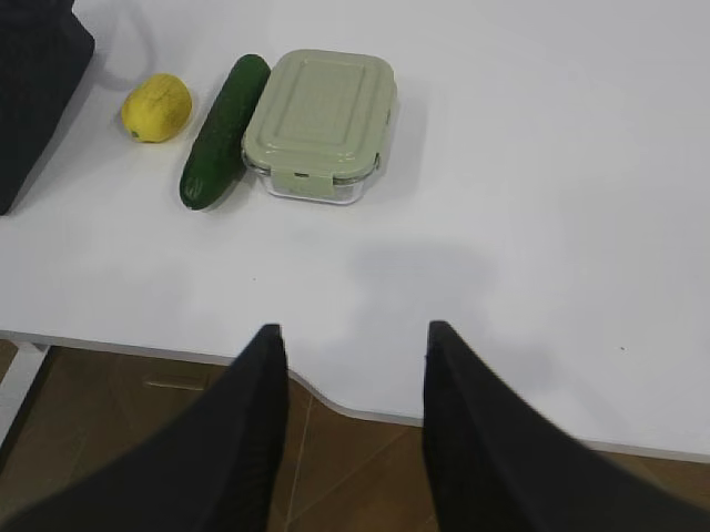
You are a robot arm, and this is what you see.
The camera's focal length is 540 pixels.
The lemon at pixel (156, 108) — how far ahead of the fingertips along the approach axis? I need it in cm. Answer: 37.4 cm.
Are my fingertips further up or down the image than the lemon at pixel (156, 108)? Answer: Down.
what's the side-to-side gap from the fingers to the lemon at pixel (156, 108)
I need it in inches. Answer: 6.2 in to the left.
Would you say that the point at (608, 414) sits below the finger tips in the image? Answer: Yes.
